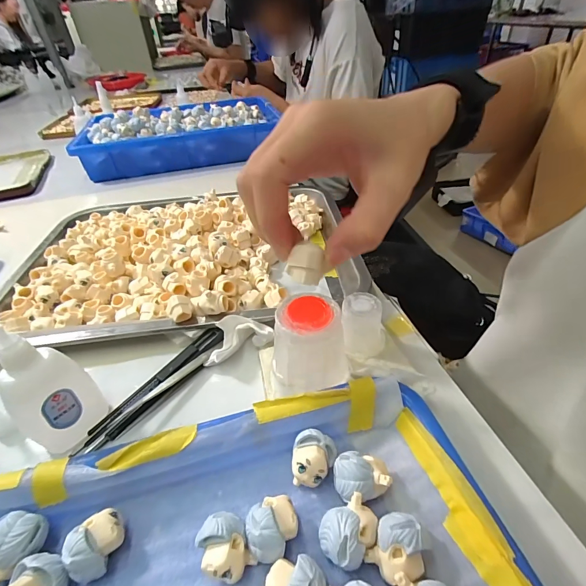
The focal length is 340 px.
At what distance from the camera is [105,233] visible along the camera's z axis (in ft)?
1.348

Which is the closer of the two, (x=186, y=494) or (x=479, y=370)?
(x=186, y=494)

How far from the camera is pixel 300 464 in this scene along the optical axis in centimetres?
18.2

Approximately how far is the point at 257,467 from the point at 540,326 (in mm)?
216

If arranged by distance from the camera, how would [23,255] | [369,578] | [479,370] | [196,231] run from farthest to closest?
[23,255], [196,231], [479,370], [369,578]

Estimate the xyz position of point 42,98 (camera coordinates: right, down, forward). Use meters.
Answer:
(-0.902, -0.700, 1.237)

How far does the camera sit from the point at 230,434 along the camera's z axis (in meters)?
0.192

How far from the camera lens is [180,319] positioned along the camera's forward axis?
0.903 feet

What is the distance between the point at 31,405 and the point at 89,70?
5.113ft

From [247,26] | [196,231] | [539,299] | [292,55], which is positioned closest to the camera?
[539,299]

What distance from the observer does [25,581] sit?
150 mm

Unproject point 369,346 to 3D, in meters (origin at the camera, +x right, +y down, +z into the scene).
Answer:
(0.058, 0.041, 0.260)

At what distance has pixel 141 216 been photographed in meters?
0.442

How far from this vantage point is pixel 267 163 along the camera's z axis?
0.498 feet

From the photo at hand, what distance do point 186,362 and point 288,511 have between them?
13.4 centimetres

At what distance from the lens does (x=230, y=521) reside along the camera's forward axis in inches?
6.40

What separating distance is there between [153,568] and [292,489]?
7.6 centimetres

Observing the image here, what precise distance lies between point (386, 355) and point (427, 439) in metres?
0.077

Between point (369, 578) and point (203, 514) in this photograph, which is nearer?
point (369, 578)

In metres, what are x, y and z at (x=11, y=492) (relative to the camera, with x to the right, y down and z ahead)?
(-0.143, 0.102, 0.175)

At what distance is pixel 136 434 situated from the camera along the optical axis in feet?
0.743

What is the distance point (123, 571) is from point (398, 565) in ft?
0.430

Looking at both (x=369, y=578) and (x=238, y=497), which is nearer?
(x=369, y=578)
